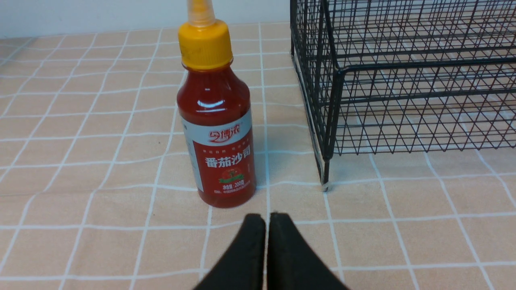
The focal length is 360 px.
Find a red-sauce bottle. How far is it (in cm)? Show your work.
Pixel: (214, 100)
Edges: (178, 105), (250, 100)
Apparent span = sqrt((250 - 178)^2 + (105 - 100)^2) = 72 px
Real span: about 4.9 cm
Distance from the camera = focal length * real span / apparent span = 360 * 4.9 / 72 = 24.5 cm
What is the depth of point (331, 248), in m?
0.272
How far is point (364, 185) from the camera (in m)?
0.320
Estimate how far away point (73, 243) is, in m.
0.277
